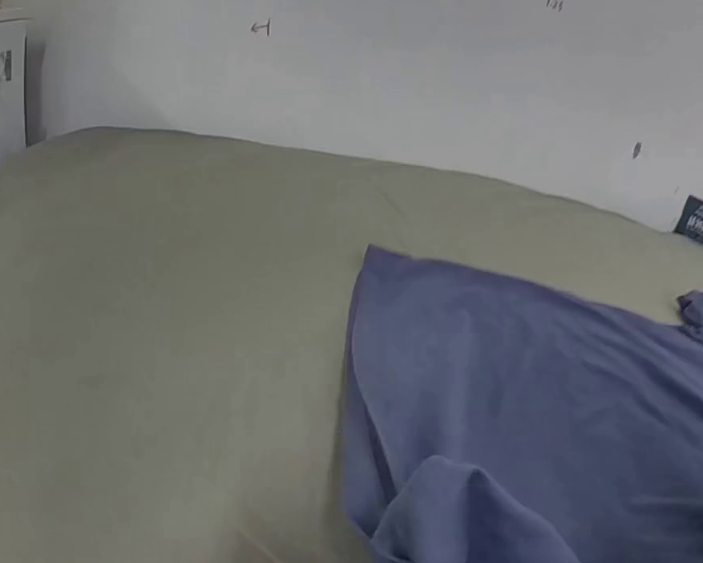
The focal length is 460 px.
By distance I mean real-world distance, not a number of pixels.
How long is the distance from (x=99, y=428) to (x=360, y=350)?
19.8 centimetres

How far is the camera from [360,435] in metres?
0.275

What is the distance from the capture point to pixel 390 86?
1.031m

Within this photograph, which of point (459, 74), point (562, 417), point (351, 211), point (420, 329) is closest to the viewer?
point (562, 417)

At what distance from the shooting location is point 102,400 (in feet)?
0.915

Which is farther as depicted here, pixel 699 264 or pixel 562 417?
pixel 699 264

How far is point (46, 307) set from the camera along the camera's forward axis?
364 millimetres

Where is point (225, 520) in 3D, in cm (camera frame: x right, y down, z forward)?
(-7.2, 12.2, 21.5)

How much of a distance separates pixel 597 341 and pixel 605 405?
96 mm

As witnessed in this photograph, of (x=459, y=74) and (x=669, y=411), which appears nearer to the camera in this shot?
(x=669, y=411)

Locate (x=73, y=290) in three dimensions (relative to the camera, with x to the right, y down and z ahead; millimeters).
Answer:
(-265, -5, 390)

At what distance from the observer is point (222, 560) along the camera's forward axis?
7.64 inches

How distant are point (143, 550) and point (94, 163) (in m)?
0.757

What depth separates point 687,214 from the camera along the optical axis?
3.565 ft

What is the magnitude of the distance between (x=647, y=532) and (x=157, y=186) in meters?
0.719

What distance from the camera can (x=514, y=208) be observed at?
2.705 ft

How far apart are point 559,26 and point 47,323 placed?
3.718 ft

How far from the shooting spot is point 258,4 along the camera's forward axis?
963 millimetres

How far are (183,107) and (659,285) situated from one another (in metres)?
1.111

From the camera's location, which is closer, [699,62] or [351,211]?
[351,211]

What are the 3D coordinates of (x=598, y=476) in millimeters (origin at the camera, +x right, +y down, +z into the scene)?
(169, 131, 259)

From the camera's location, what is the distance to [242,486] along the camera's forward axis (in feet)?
0.772

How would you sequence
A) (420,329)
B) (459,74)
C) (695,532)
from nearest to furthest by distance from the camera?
1. (695,532)
2. (420,329)
3. (459,74)
